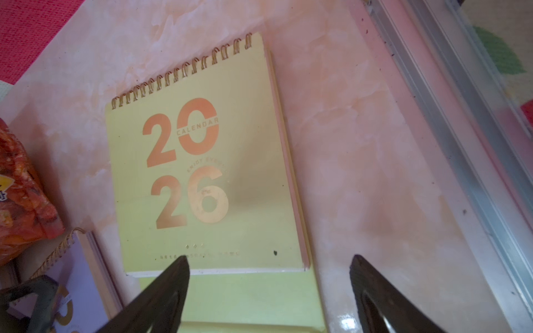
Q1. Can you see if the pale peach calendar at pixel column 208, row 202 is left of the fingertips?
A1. Yes.

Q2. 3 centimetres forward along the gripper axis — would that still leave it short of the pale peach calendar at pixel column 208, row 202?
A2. Yes.

